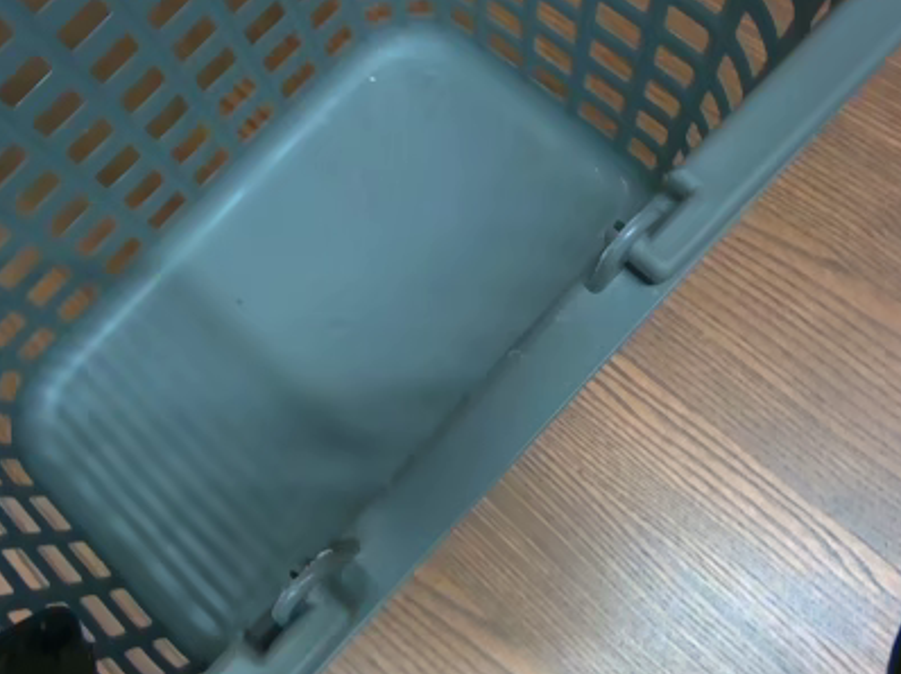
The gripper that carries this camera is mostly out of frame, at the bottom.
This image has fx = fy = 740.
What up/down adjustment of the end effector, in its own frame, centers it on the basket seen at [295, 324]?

3.2in down

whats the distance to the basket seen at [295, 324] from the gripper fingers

about 14.2in

